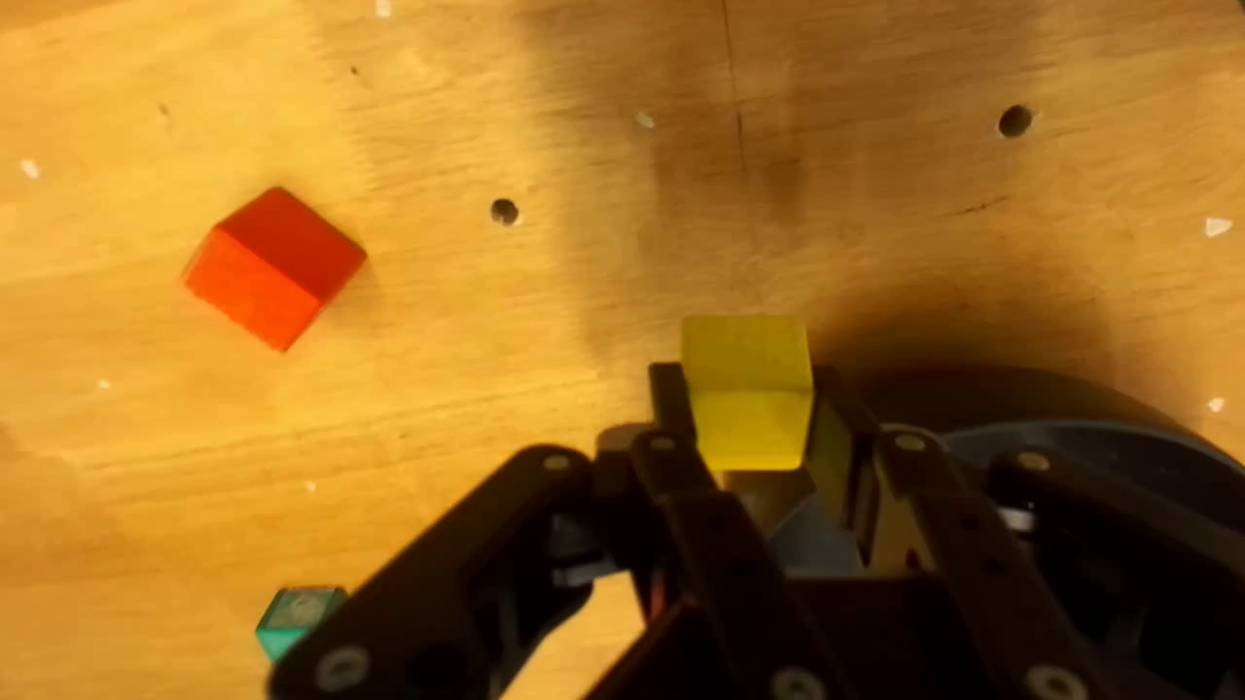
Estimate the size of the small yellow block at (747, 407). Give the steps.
Physical size ≈ 3.7 cm
Opposite edges: (745, 315), (749, 470)
Size in the image = √((749 - 745)² + (470 - 315)²) = 155 px
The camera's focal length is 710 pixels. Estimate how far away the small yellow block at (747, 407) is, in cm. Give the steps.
Distance from the camera = focal length × physical size / size in the image = 710 × 3.7 / 155 = 16.9 cm
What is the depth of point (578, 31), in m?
0.207
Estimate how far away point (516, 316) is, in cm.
25.9
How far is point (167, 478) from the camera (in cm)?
31.4
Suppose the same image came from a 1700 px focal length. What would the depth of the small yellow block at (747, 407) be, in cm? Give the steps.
Distance from the camera = focal length × physical size / size in the image = 1700 × 3.7 / 155 = 40.6 cm
